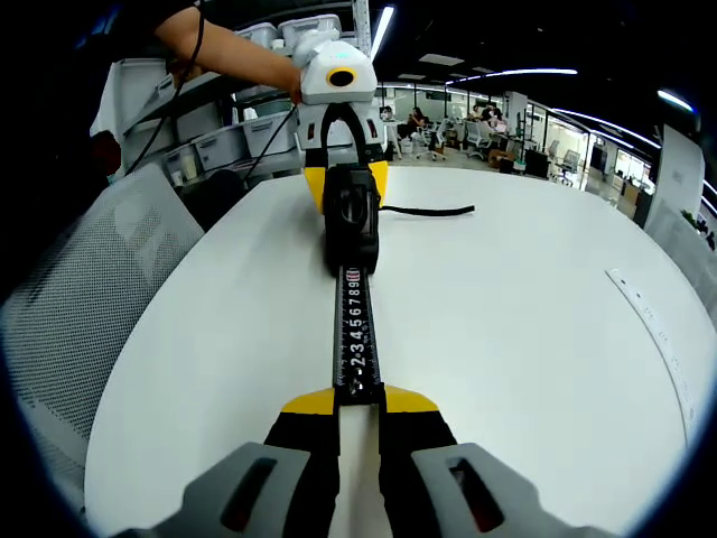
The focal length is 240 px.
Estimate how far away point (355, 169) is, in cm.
19.4
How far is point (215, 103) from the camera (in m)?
1.649
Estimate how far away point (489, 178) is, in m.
0.478
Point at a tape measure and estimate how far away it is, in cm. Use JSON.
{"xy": [356, 376], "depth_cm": 12.4}
